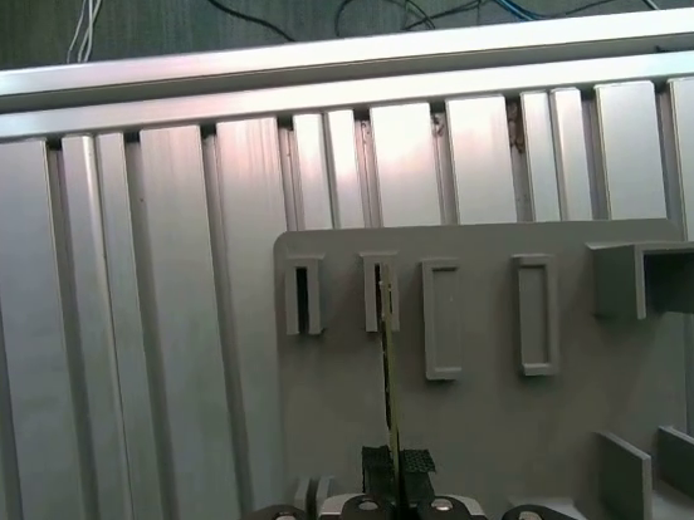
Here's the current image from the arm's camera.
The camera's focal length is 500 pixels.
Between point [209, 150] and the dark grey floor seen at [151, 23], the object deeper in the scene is the dark grey floor seen at [151, 23].
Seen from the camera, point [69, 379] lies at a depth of 25.7cm.
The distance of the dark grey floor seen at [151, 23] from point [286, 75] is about 104.1cm.
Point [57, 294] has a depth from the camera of 25.8cm.
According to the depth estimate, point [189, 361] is 25.7cm from the camera.
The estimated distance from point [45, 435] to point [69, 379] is 3.1cm.
